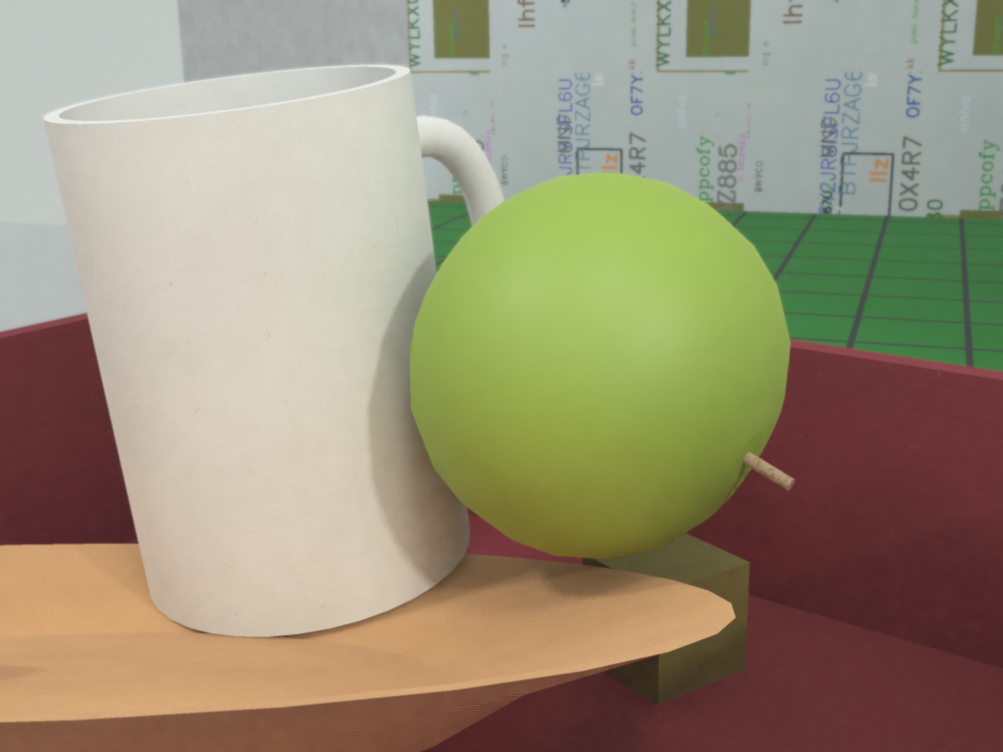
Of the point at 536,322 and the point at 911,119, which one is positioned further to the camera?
the point at 911,119

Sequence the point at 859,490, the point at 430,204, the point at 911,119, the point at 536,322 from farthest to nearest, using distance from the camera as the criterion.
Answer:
the point at 430,204 > the point at 911,119 > the point at 859,490 > the point at 536,322

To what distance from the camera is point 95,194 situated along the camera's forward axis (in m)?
0.250

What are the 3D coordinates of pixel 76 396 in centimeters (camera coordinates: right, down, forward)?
(-12.4, 0.6, 37.3)

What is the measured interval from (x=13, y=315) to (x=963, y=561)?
3937mm

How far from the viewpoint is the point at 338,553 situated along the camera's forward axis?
0.885 feet

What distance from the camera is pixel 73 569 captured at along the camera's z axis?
30.6 cm

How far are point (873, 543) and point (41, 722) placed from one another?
25.0 cm

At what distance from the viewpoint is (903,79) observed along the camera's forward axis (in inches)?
37.99

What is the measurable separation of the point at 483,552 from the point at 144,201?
17.5 cm

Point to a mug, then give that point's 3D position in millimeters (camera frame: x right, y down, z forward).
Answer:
(268, 336), at (-46, -8, 252)

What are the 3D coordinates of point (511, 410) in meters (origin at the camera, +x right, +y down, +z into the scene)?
(0.002, 0.006, 0.231)

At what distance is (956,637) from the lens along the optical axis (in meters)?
0.317

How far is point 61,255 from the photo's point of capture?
15.997ft

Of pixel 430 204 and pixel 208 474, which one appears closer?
pixel 208 474

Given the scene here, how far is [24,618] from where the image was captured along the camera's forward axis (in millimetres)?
280

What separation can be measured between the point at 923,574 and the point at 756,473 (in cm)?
5.0

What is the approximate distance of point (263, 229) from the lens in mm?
246
